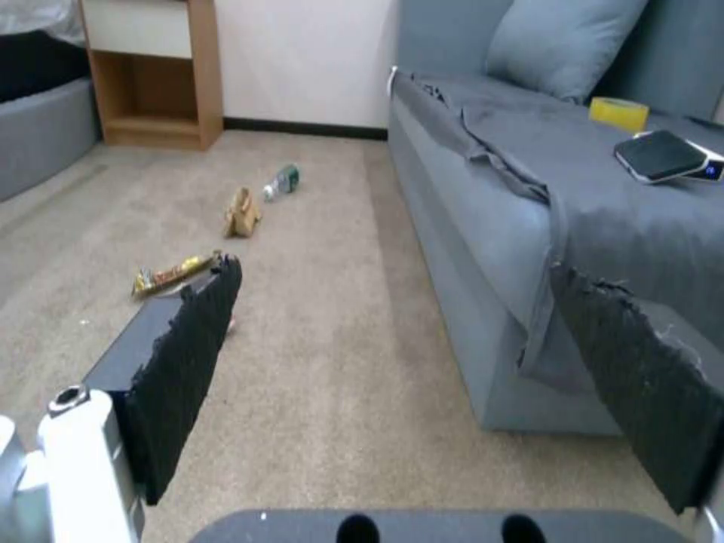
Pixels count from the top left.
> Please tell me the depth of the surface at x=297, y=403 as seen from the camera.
62.4 cm, roughly.
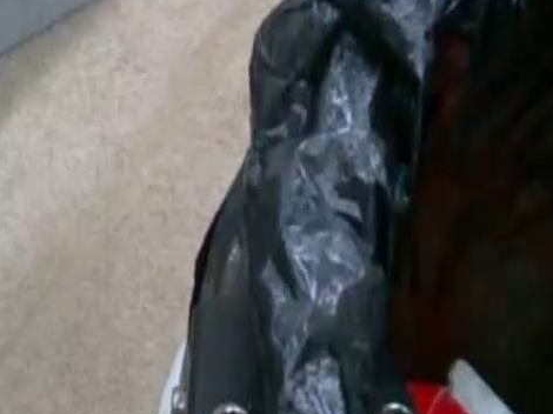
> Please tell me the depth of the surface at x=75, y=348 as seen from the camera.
46.3 cm, roughly.
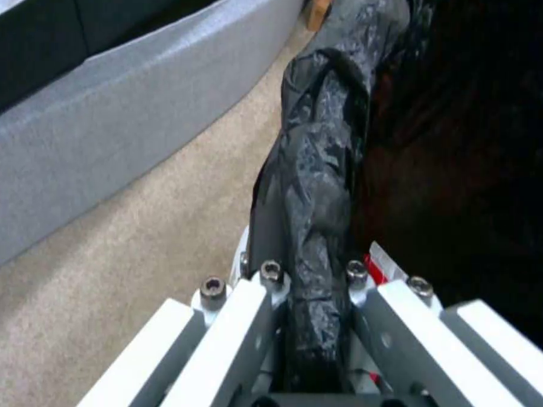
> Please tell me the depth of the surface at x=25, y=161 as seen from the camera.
37.5 cm, roughly.
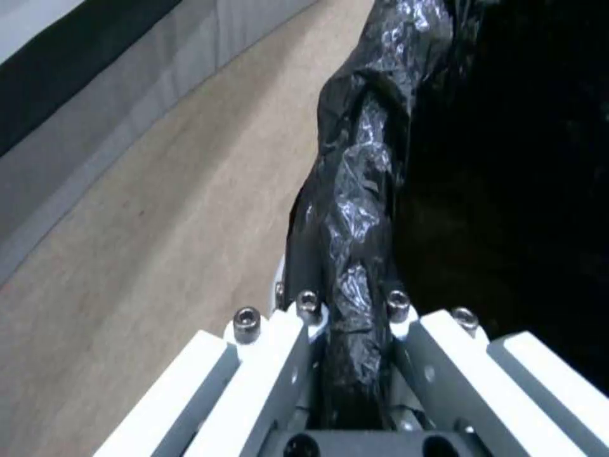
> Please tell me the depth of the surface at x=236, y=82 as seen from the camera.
65.0 cm, roughly.
